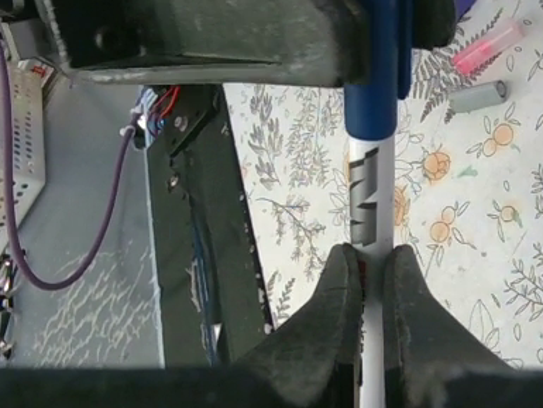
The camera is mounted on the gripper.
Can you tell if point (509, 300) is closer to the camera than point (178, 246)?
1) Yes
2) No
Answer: 1
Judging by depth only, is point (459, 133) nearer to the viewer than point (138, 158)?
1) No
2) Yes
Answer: 2
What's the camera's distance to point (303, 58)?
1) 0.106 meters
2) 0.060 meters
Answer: 1
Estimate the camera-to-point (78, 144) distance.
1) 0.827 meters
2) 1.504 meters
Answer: 1
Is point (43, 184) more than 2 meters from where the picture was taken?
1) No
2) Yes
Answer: 1
